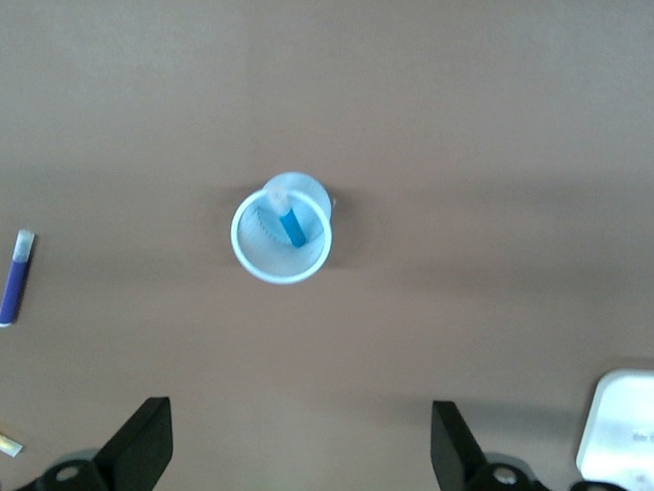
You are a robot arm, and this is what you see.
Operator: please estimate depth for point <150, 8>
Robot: 43.4 cm
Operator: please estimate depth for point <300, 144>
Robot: 46.7 cm
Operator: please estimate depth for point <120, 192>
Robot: 49.5 cm
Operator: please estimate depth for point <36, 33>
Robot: 44.8 cm
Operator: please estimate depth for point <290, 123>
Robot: 46.1 cm
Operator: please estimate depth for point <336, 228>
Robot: 49.5 cm
